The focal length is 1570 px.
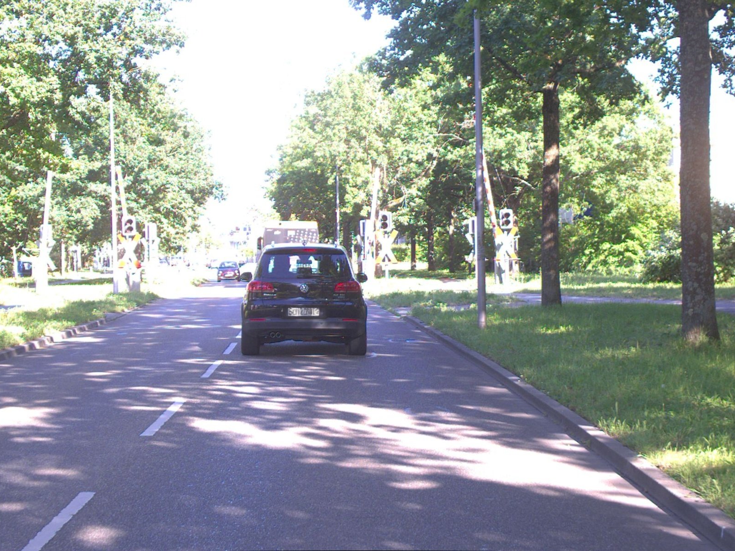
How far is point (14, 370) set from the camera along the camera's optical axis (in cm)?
2141

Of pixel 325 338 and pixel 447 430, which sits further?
pixel 325 338

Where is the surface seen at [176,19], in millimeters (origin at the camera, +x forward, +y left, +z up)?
(36477, 4425, 5919)

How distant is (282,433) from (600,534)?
5.15 metres

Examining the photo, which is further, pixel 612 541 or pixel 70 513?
pixel 70 513

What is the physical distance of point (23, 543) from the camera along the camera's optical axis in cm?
818

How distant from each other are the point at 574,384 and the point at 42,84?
20.6 m

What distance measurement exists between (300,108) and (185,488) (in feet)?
223

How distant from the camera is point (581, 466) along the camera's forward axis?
11.4 meters

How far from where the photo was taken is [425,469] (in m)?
11.2

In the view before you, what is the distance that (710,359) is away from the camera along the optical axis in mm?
17860

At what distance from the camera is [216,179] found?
2939 inches

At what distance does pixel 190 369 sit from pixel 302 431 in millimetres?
7109

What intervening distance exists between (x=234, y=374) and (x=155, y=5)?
19.1 metres

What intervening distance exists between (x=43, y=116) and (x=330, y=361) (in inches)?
680

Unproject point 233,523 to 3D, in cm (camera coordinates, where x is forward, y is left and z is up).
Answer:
(883, 75, -139)

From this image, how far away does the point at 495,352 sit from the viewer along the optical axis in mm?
21913

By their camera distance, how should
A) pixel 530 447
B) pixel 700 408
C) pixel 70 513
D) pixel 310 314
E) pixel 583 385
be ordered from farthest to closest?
pixel 310 314, pixel 583 385, pixel 700 408, pixel 530 447, pixel 70 513

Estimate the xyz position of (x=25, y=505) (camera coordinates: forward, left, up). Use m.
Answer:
(9.56, 2.08, -1.39)

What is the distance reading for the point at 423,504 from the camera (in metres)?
9.57

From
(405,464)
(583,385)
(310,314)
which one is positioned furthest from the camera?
(310,314)

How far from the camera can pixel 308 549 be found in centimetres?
803

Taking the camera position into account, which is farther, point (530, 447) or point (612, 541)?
point (530, 447)
